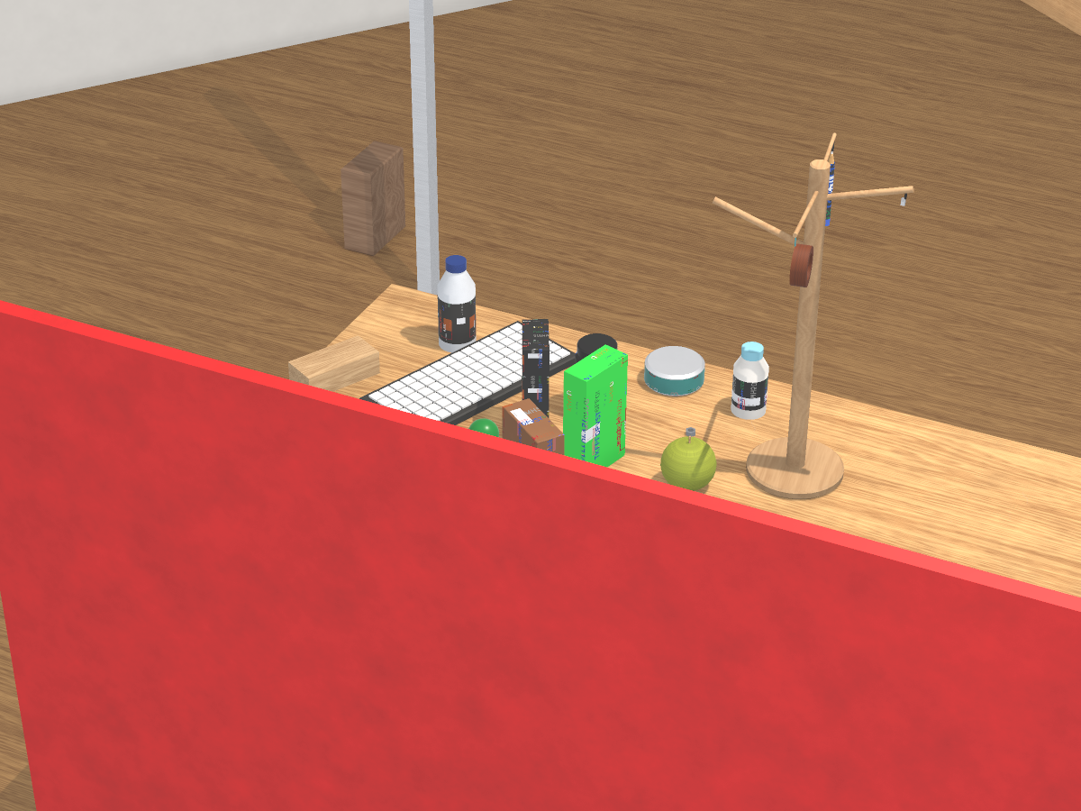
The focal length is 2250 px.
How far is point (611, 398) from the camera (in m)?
2.952
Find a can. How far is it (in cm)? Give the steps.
Position in the image: (674, 370)
Opposite edges: (644, 371), (704, 371)
Span in the image = 704 - 644 = 60 px
Actual span ~ 8.3 cm
Distance = focal length * actual span / span in the image = 2250 * 8.3 / 60 = 311.2 cm
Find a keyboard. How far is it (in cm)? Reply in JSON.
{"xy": [467, 378], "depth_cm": 315.8}
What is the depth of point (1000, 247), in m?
5.113
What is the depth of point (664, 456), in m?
2.946
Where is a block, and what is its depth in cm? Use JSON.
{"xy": [336, 365], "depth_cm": 315.0}
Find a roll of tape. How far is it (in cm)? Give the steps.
Position in the image: (801, 265)
Opposite edges: (798, 286), (804, 244)
Span in the image = sqrt((804 - 798)**2 + (286 - 244)**2) = 42 px
Actual span ~ 4.9 cm
Distance = focal length * actual span / span in the image = 2250 * 4.9 / 42 = 262.5 cm
